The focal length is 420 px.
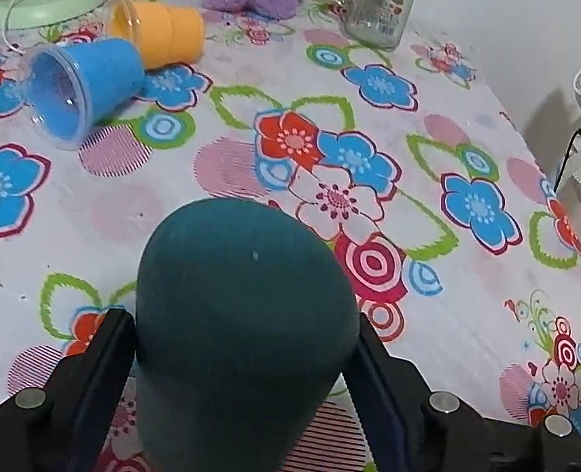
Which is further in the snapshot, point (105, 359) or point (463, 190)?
point (463, 190)

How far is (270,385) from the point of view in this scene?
0.087 metres

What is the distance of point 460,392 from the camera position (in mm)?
219

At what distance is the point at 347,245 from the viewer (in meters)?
0.268

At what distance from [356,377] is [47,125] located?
29.0 centimetres

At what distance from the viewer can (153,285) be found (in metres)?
0.094

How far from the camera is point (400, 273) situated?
26.4 centimetres

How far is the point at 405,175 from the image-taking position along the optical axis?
1.073 ft

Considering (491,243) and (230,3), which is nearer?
(491,243)

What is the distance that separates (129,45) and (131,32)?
13 millimetres

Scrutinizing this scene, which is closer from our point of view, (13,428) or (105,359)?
(13,428)

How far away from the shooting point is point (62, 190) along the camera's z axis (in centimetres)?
24.6

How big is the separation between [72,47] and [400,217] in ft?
0.857

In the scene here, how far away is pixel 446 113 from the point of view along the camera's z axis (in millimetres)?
409

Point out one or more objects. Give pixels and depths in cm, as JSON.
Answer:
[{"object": "orange cup", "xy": [160, 27], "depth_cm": 30.6}, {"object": "dark teal cup", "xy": [242, 347], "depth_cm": 8.3}, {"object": "blue cup", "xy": [82, 88], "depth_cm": 23.1}]

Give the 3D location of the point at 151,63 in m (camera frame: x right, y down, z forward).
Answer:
(-0.116, -0.147, 0.321)

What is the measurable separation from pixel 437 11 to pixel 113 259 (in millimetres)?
617

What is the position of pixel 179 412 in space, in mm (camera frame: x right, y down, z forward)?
(-27, 46, 99)
